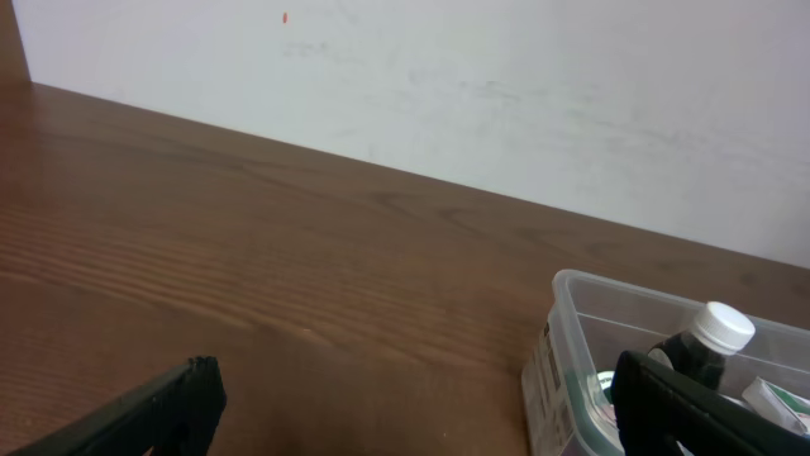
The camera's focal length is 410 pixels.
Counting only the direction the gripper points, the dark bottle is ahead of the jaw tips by 14 cm.
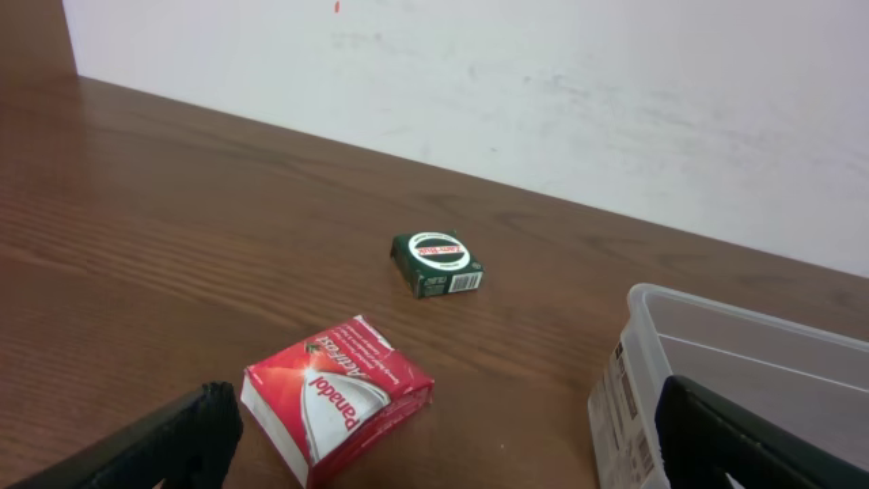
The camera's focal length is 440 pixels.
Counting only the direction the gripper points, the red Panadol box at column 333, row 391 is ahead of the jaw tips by 11 cm.
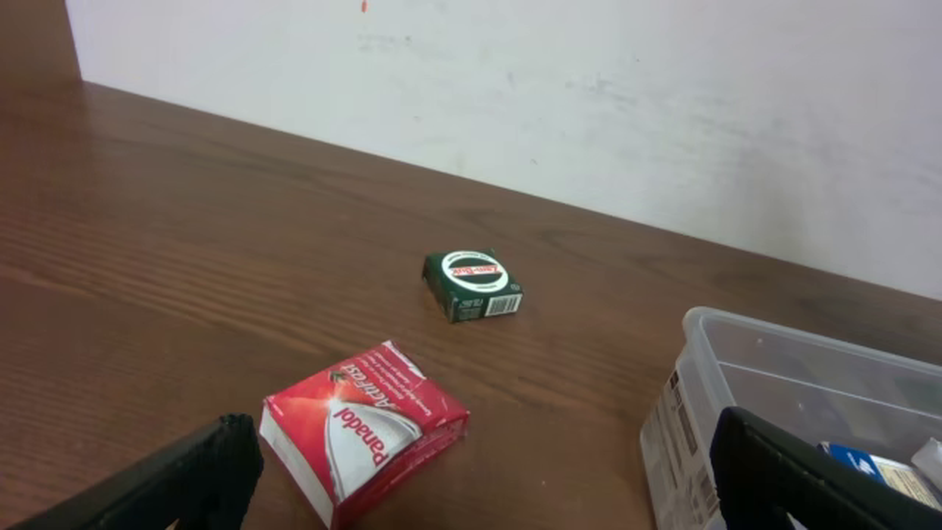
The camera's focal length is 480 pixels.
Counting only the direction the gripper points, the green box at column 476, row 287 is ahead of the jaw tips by 26 cm.
